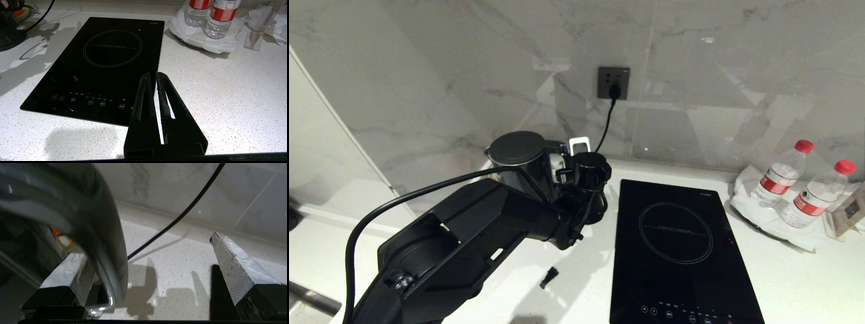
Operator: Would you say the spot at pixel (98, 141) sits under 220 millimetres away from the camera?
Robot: no
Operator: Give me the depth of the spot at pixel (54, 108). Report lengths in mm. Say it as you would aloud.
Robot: three hundred thirty-three millimetres
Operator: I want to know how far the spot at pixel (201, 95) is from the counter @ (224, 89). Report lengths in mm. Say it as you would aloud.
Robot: sixty-four millimetres
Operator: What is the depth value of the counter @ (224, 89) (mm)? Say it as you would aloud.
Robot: three hundred fifty-seven millimetres
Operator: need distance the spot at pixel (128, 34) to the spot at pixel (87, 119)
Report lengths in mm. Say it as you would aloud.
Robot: three hundred nineteen millimetres
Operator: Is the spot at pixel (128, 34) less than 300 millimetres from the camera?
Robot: no
